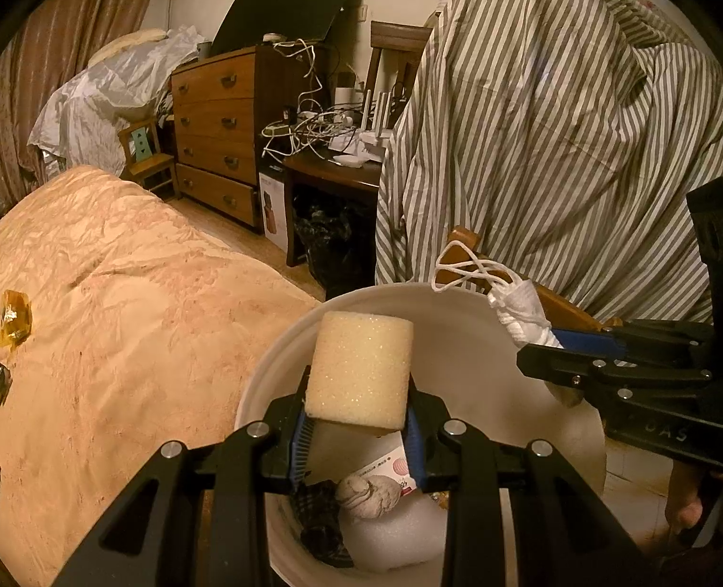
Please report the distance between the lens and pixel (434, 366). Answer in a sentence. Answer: The distance from the camera to pixel (434, 366) is 11.0 inches.
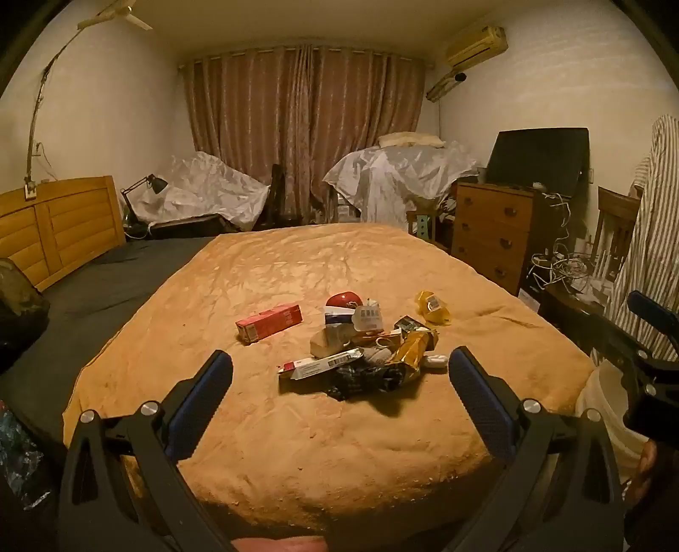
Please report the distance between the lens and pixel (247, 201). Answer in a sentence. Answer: The distance from the camera to pixel (247, 201) is 81.0 inches.
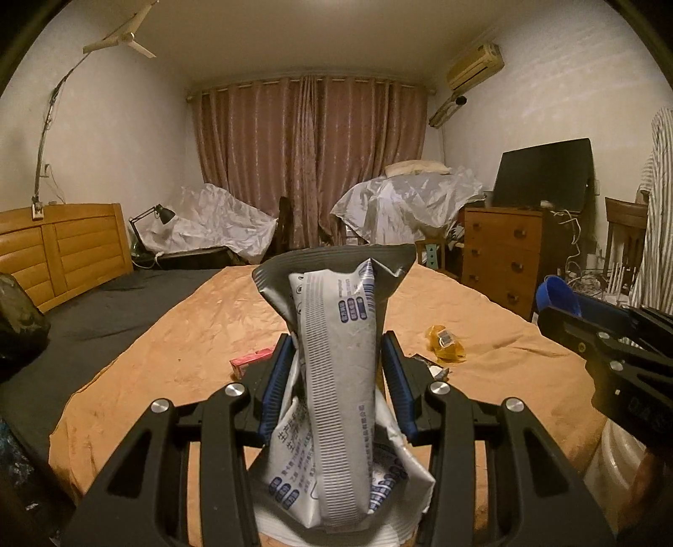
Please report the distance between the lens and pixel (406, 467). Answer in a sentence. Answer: The distance from the camera to pixel (406, 467) is 2.5 inches.
